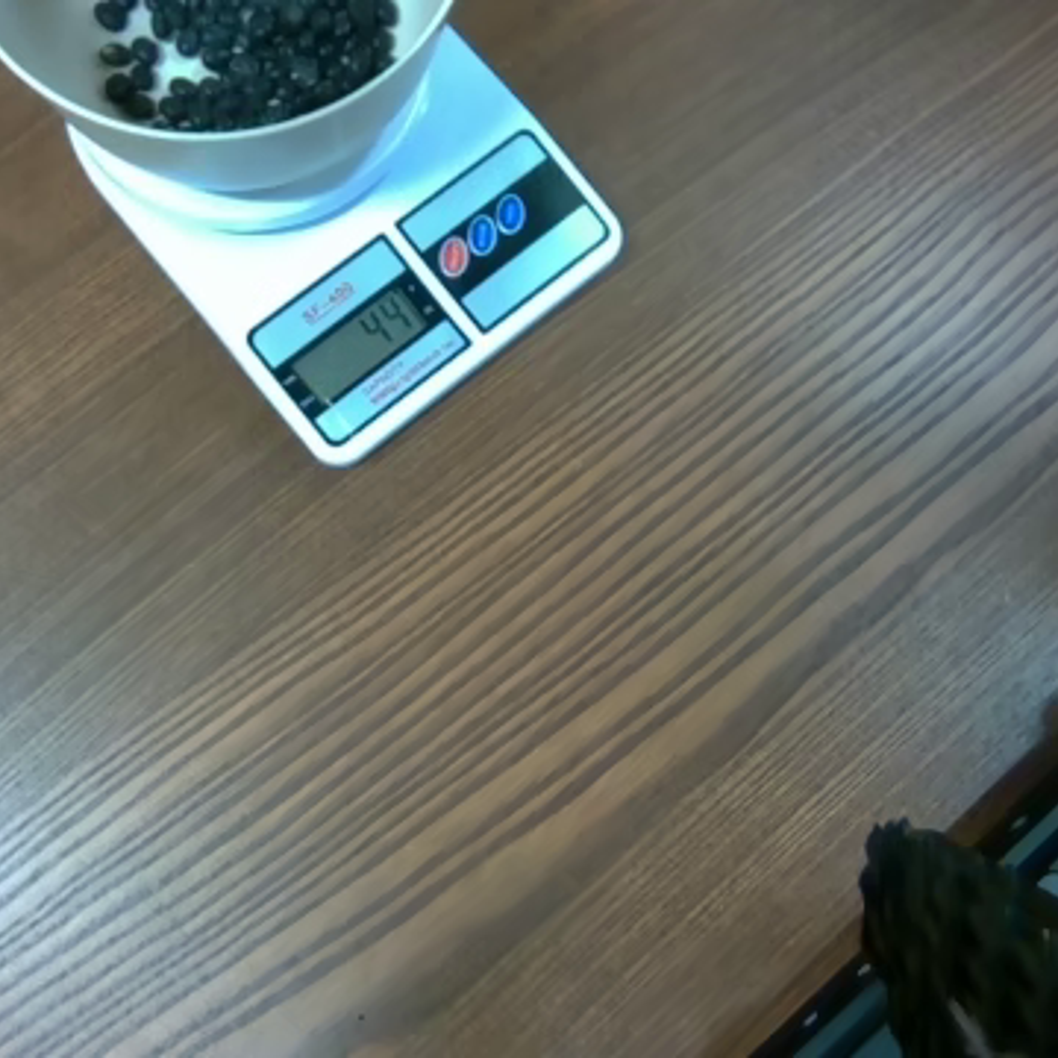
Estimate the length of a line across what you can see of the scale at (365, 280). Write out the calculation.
True size ~ 15.0 cm
Opposite edges: (199, 310), (492, 74)
Size in the image = sqrt((492 - 199)**2 + (310 - 74)**2) = 376 px
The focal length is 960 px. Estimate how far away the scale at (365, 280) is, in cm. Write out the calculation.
Depth = focal length * true size / size in the image = 960 * 15.0 / 376 = 38.3 cm
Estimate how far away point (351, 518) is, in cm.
37.0
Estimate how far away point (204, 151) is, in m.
0.288
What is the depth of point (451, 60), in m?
0.379
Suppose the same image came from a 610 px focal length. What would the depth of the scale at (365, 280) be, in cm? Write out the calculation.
Depth = focal length * true size / size in the image = 610 * 15.0 / 376 = 24.3 cm
